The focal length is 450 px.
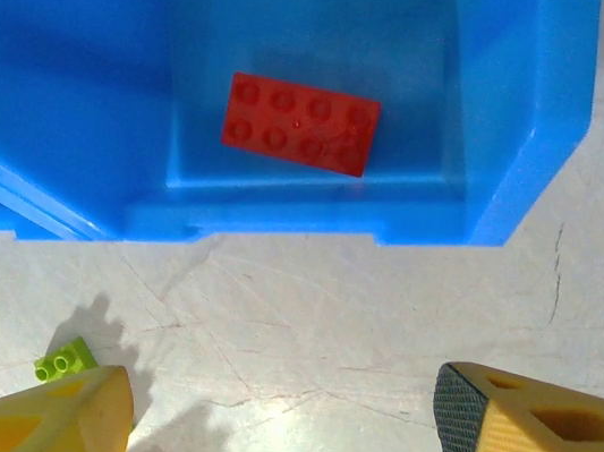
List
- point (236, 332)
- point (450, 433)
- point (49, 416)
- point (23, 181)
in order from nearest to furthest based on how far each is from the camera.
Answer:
point (49, 416) < point (450, 433) < point (23, 181) < point (236, 332)

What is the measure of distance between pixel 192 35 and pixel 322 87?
67 mm

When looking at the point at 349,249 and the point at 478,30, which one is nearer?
the point at 478,30

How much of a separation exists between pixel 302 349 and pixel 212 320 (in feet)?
0.16

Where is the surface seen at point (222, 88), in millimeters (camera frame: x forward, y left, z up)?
(208, 38, 65)

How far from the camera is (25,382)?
265 mm

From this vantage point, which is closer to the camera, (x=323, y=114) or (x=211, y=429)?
(x=323, y=114)

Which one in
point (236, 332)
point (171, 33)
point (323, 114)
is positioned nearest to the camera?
point (323, 114)

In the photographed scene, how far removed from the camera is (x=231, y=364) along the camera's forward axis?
23.8cm

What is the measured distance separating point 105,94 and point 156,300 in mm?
119

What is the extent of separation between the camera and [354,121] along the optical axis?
18.2 centimetres

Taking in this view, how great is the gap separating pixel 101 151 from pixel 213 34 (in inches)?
3.31

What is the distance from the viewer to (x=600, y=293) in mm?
200

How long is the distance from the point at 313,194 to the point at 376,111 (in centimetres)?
4.2

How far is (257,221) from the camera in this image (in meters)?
0.16

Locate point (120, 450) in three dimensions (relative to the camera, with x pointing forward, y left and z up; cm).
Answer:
(8.7, 3.6, -4.5)

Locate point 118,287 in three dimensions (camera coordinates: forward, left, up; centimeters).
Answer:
(24.1, 10.2, -3.4)

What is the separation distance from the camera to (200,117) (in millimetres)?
211

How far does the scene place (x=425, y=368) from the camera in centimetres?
21.9

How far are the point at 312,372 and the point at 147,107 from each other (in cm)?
15.2

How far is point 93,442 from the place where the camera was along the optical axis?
7.4 centimetres

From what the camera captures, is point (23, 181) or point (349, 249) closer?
point (23, 181)

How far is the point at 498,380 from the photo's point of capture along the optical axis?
84 mm
